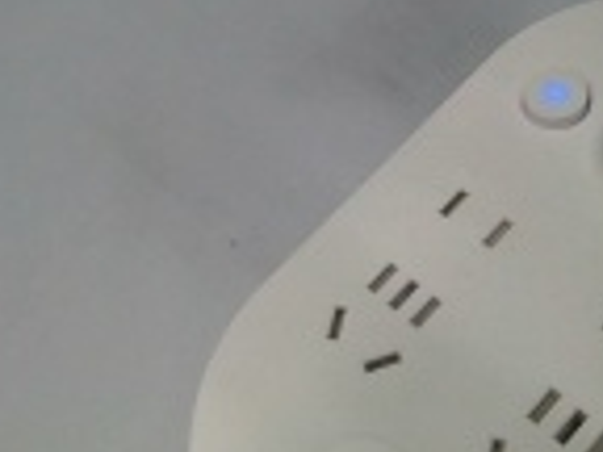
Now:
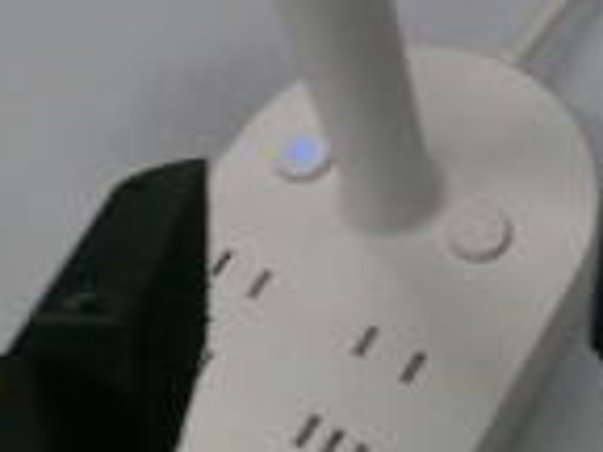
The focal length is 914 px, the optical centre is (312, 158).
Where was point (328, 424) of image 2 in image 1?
[569, 403]
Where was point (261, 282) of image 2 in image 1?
[499, 231]
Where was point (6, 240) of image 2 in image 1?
[195, 138]
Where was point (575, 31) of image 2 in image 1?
out of view
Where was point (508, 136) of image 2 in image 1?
out of view
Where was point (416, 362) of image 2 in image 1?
out of view
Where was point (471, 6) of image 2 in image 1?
out of view
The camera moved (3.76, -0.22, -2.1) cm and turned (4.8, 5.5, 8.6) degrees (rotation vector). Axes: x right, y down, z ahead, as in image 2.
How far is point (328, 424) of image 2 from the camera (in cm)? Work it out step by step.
Match in image 1: (569, 403)
Lens distortion: small
Corrected for the turn = (569, 403) rotated by (-4.8, -5.5, -8.6) degrees = (521, 445)
Parallax in x = 521 − 328 = 193 px
Pixels from centre = 521 − 312 = 209 px
Depth = (focal length × move right − pixels from centre × move ahead) / parallax = (914 × 3.76 − 209 × (-2.1)) / 193 = (3436.64 − (-438.9)) / 193 = 3875.54 / 193 = 20.1 cm
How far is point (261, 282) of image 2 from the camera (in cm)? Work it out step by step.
Match in image 1: (499, 231)
Lens distortion: small
Corrected for the turn = (499, 231) rotated by (-4.8, -5.5, -8.6) degrees = (425, 285)
Parallax in x = 425 − 261 = 164 px
Pixels from centre = 425 − 312 = 113 px
Depth = (focal length × move right − pixels from centre × move ahead) / parallax = (914 × 3.76 − 113 × (-2.1)) / 164 = (3436.64 − (-237.3)) / 164 = 3673.94 / 164 = 22.4 cm
